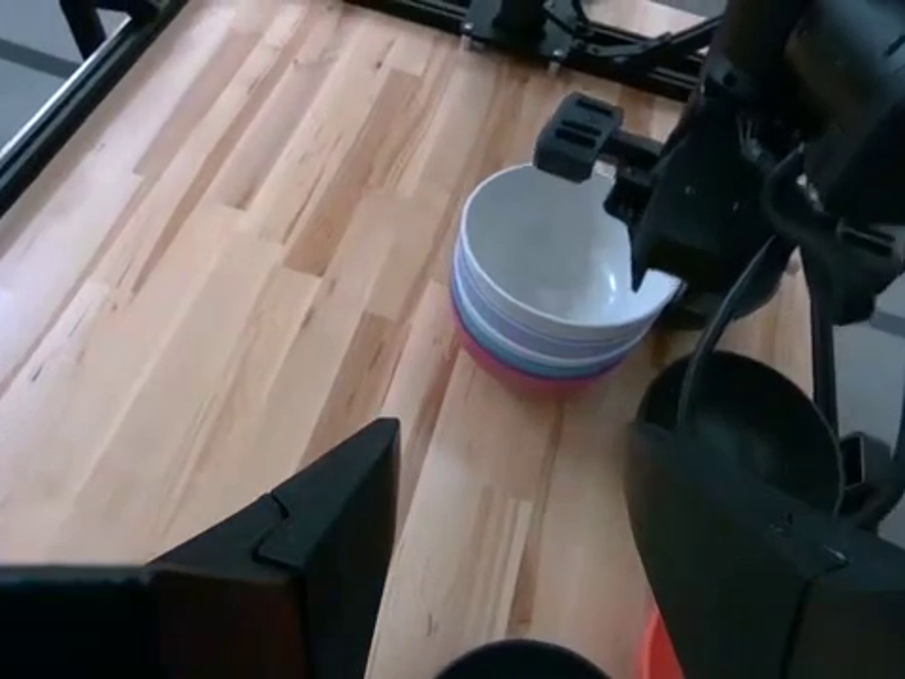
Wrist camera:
### In the photo, is the black bowl at (756, 425) further right or further left than the topmost bowl at (543, 242)?
right

### To place the topmost bowl at (543, 242) at the black bowl at (756, 425), would a person move it down or up in the picture?
down

### Can you tell me whether moving the gripper 30 centimeters forward would bring its fingertips beyond the topmost bowl at (543, 242)?
no

